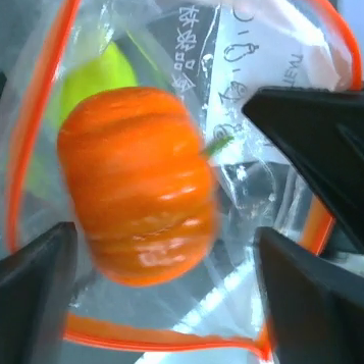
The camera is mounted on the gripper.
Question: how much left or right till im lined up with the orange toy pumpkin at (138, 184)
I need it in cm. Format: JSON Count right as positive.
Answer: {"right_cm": -1.0}

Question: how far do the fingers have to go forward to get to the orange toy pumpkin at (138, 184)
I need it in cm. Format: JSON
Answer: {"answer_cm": 1.3}

